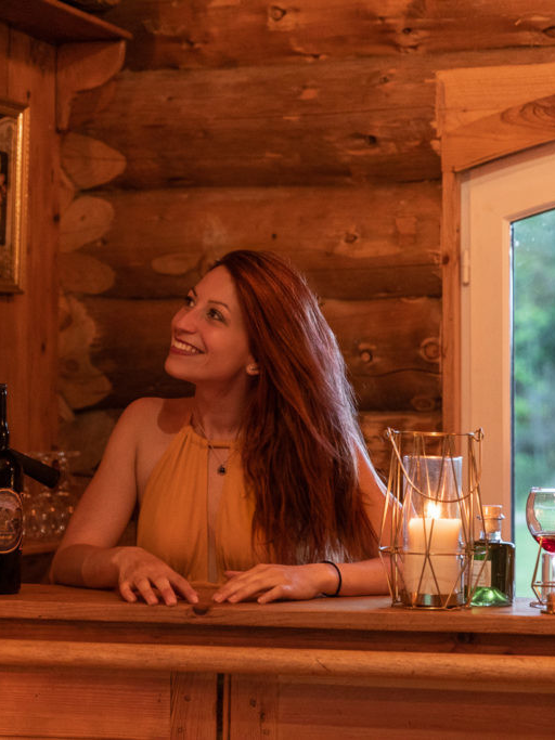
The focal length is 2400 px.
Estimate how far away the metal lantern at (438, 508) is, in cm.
328.2
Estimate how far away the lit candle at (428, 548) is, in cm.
325.9
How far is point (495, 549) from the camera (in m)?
3.315
